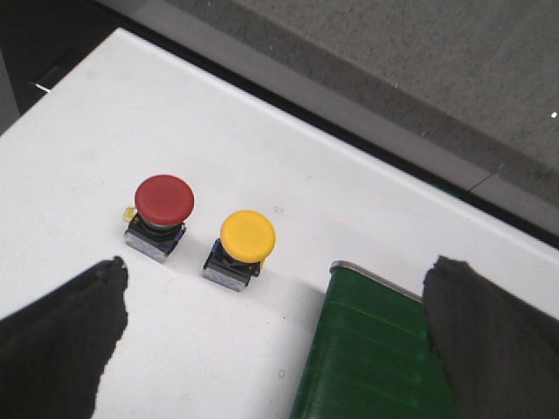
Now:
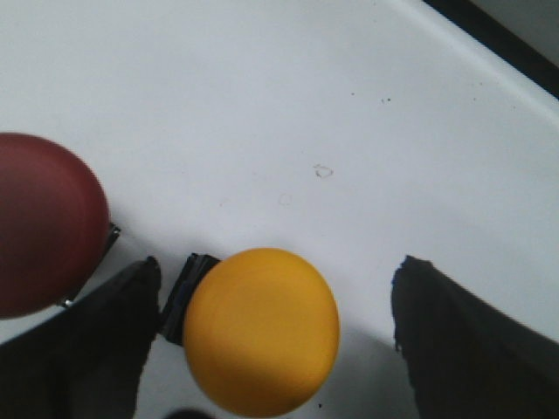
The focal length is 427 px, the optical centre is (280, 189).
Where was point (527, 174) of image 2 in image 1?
[391, 210]
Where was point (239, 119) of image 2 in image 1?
[236, 187]
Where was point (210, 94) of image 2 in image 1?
[222, 177]
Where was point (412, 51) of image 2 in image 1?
[321, 154]
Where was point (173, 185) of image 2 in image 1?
[206, 216]
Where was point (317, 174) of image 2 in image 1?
[275, 211]
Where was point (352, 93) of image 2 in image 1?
[291, 174]
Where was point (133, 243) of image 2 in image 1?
[190, 241]
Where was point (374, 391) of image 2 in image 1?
[312, 313]
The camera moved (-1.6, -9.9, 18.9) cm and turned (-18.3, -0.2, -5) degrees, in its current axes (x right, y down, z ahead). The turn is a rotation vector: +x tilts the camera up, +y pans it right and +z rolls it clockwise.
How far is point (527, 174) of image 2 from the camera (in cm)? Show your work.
Same point in image 1: (391, 210)
Lens distortion: small
Corrected for the turn = (391, 210) rotated by (18.3, 0.2, 5) degrees = (400, 81)
Parallax in x = 400 - 527 = -127 px
Pixels from centre = 400 - 280 = 120 px
Depth = (focal length * move right - pixels from centre * move ahead) / parallax = (427 * (-1.6) - 120 * 18.9) / (-127) = (-683.2 - 2268) / (-127) = -2951.2 / (-127) = 23.2 cm
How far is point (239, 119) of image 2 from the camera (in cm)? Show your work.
Same point in image 1: (236, 187)
Lens distortion: small
Corrected for the turn = (236, 187) rotated by (18.3, 0.2, 5) degrees = (242, 42)
Parallax in y = 42 - 119 = -77 px
Pixels from centre = 42 - 189 = -147 px
Depth = (focal length * move down - pixels from centre * move ahead) / parallax = (427 * (-9.9) - (-147) * 18.9) / (-77) = (-4227.3 - (-2778.3)) / (-77) = -1449 / (-77) = 18.8 cm
